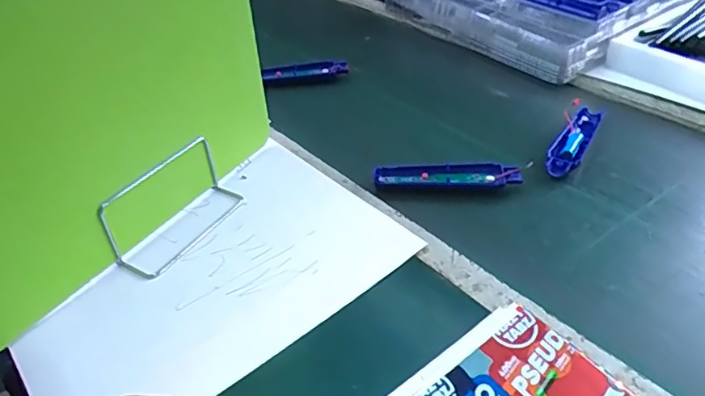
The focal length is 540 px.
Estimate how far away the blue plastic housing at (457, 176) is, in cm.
64.4
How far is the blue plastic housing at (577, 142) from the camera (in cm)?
69.2
